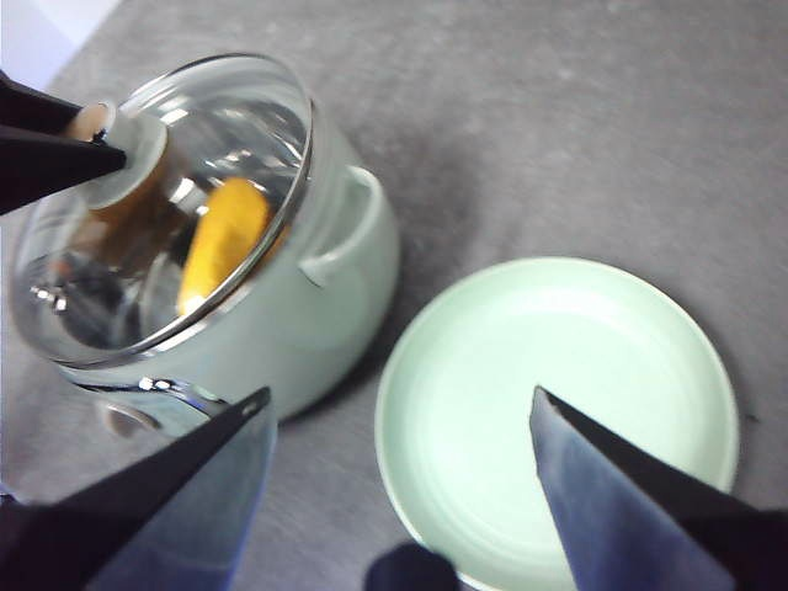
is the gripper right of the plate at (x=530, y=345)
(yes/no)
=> No
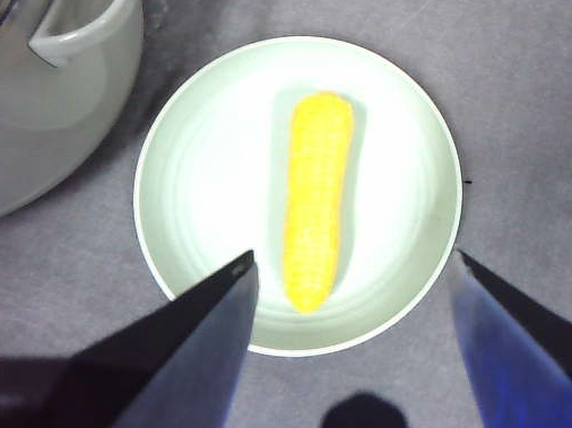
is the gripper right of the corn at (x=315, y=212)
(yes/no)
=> Yes
